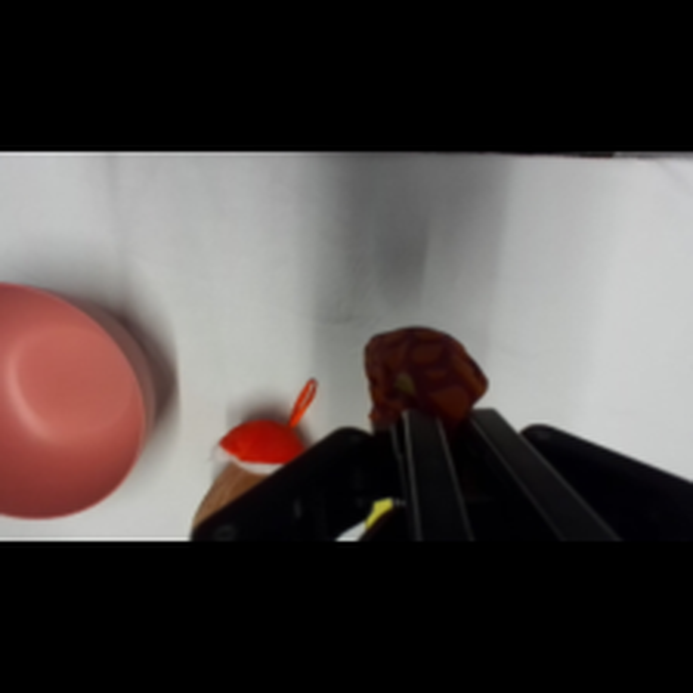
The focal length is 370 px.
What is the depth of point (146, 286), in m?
0.300
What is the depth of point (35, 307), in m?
0.286
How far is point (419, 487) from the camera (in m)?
0.083
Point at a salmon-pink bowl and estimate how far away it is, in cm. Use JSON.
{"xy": [75, 388], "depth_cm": 31.6}
